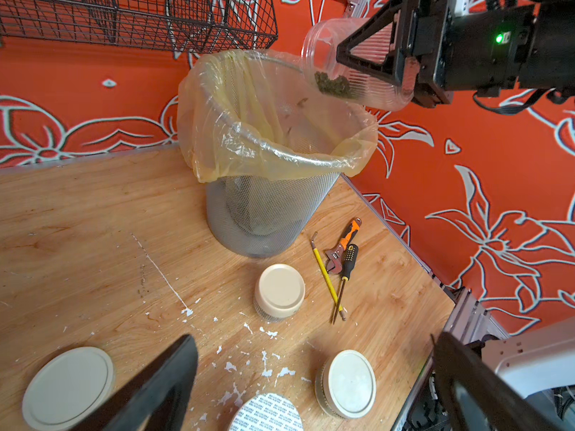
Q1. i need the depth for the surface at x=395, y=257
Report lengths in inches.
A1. 25.4 in

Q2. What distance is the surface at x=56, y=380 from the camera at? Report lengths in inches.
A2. 13.0 in

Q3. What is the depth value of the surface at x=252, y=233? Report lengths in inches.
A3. 18.3 in

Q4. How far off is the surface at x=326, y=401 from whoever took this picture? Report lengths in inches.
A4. 14.0 in

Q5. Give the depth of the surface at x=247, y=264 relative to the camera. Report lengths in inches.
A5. 19.9 in

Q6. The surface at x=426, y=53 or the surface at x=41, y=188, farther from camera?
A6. the surface at x=41, y=188

